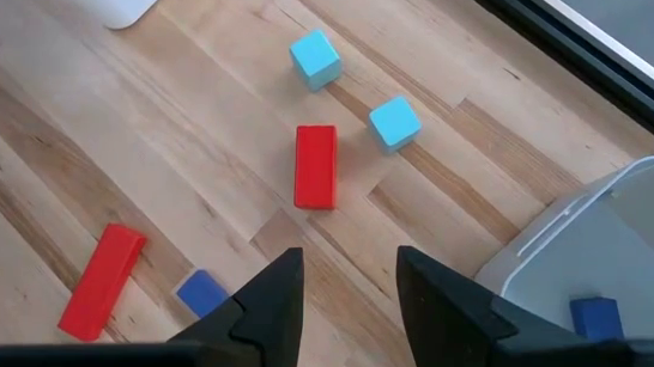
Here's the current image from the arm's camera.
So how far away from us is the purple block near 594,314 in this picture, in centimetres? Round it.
27 cm

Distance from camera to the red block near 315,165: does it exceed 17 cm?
yes

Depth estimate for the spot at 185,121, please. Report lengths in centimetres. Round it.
33 cm

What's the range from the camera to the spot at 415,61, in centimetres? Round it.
33 cm

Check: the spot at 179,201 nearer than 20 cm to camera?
no

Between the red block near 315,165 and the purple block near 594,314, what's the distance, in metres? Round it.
0.23 m

